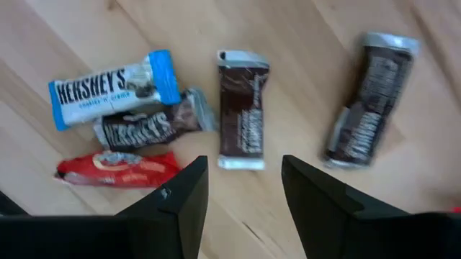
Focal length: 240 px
**Question:** In the photo, is the dark brown bar at (243, 119) right or left of the red bar at (117, 167)?
**Answer:** right

**Question:** Is the dark brown bar at (243, 119) wider than 5 cm across?
**Answer:** no

**Question:** When the red bar at (117, 167) is moved to the dark brown bar at (243, 119), is the motion up or down in the image?
**Answer:** up

